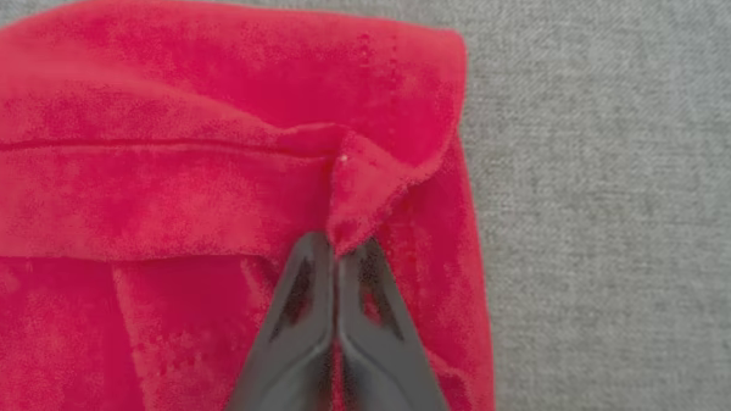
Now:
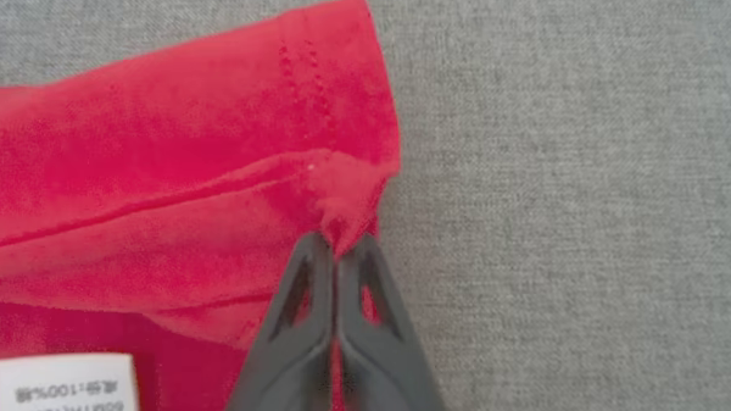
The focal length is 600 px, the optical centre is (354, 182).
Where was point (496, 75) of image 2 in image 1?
[650, 202]
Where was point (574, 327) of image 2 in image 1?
out of view
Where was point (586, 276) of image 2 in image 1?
out of view
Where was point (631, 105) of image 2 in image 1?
out of view
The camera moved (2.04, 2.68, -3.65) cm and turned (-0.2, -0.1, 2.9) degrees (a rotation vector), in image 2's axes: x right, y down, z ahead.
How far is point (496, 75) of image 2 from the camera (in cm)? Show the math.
Same point in image 1: (650, 202)
Lens distortion: small
With the camera's turn undone = (650, 202) rotated by (0.2, 0.1, -2.9) degrees = (652, 185)
Disparity in x = 652 − 496 = 156 px
Pixels from centre = 652 − 354 = 298 px
Depth = (focal length × move right − pixels from centre × move ahead) ÷ disparity = (600 × 2.04 − 298 × (-3.65)) ÷ 156 = (1224 − (-1087.7)) ÷ 156 = 2311.7 ÷ 156 = 14.8 cm
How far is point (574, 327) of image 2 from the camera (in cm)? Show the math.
Same point in image 1: out of view, so can't triangulate
Depth by eye ≈ 13.0 cm
